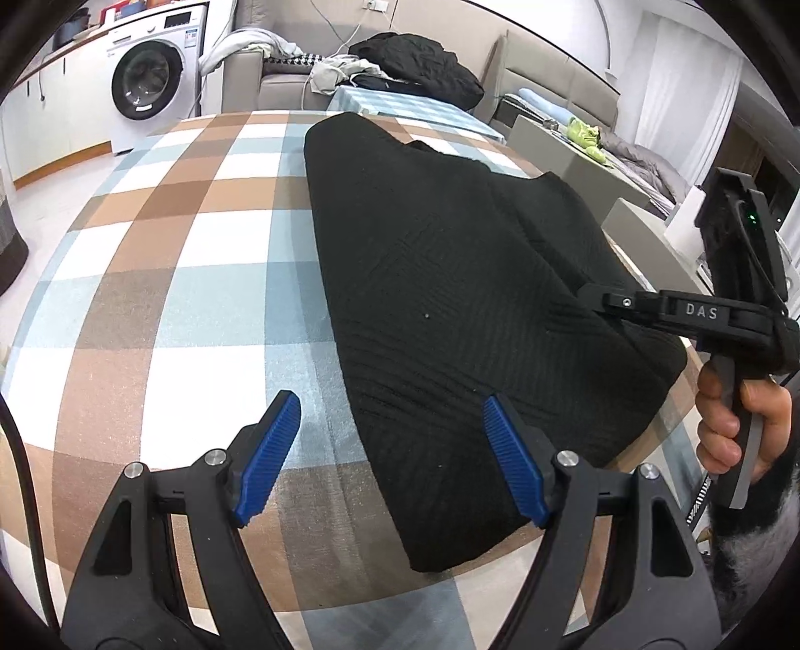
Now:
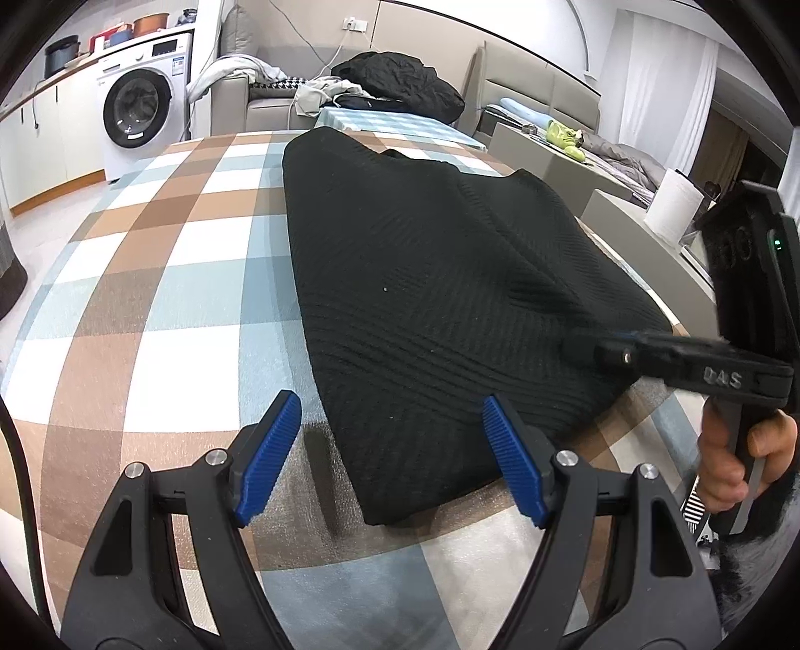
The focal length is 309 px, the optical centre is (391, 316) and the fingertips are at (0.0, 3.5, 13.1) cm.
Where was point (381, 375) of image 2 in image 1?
[425, 419]
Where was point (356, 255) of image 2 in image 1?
[392, 270]
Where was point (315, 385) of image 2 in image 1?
[354, 424]
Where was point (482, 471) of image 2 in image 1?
[506, 504]
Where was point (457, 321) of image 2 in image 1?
[496, 355]
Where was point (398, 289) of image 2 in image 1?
[438, 316]
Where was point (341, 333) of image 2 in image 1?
[383, 371]
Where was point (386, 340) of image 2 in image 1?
[430, 378]
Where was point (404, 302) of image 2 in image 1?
[444, 333]
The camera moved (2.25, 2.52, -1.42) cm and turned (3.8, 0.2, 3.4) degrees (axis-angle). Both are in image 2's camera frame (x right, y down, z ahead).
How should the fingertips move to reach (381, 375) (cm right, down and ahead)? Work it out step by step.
In image 1: (425, 419)
Lens distortion: small
With the camera's turn undone = (425, 419) rotated by (-3.8, -0.2, -3.4) degrees = (432, 440)
Disparity in y = 440 - 375 = 65 px
Pixels from centre = 440 - 316 = 124 px
Depth = (focal length × move down - pixels from centre × move ahead) / disparity = (309 × 2.52 - 124 × (-1.42)) / 65 = (778.68 - (-176.08)) / 65 = 954.76 / 65 = 14.7 cm
Right of the camera = (x - centre x) × depth / focal length = (381 - 391) × 14.7 / 309 = -0.5 cm
Down from the camera = (y - centre y) × depth / focal length = (375 - 316) × 14.7 / 309 = 2.8 cm
From the fingertips = (right, down, depth) - fingertips = (-0.5, 2.8, 14.7) - (0.0, 3.5, 13.1) = (-0.5, -0.7, 1.6) cm
Between the fingers? no
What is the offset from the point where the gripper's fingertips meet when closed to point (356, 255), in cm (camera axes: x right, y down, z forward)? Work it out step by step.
In image 1: (392, 270)
Lens distortion: small
With the camera's turn undone = (392, 270) rotated by (-3.8, -0.2, -3.4) degrees = (389, 291)
Disparity in y = 291 - 255 = 36 px
Pixels from centre = 291 - 316 = -25 px
Depth = (focal length × move down - pixels from centre × move ahead) / disparity = (309 × 2.52 - (-25) × (-1.42)) / 36 = (778.68 - 35.5) / 36 = 743.18 / 36 = 20.6 cm
Right of the camera = (x - centre x) × depth / focal length = (356 - 391) × 20.6 / 309 = -2.3 cm
Down from the camera = (y - centre y) × depth / focal length = (255 - 316) × 20.6 / 309 = -4.1 cm
From the fingertips = (right, down, depth) - fingertips = (-2.3, -4.1, 20.6) - (0.0, 3.5, 13.1) = (-2.3, -7.6, 7.5) cm
Between the fingers? no
